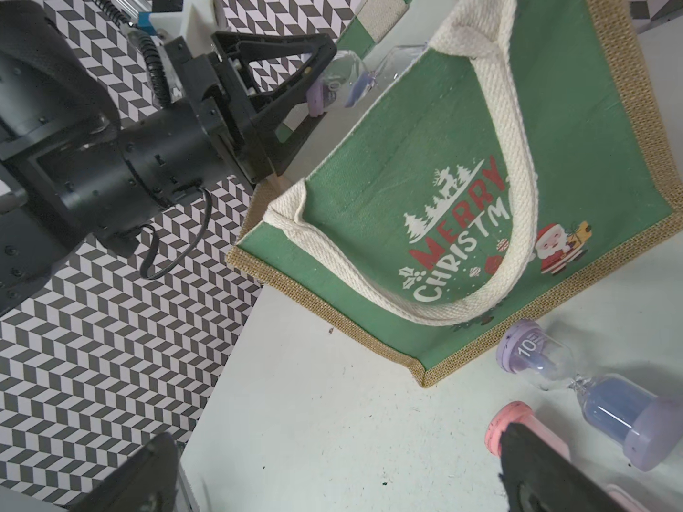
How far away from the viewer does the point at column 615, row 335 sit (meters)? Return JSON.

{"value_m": 0.256}

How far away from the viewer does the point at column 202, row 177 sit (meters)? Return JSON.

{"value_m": 0.225}

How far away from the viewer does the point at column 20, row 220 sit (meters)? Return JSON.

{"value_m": 0.188}

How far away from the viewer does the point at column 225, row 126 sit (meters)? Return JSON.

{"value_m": 0.206}

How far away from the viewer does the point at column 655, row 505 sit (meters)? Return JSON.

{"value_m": 0.198}

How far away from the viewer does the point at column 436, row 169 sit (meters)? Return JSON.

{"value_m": 0.190}

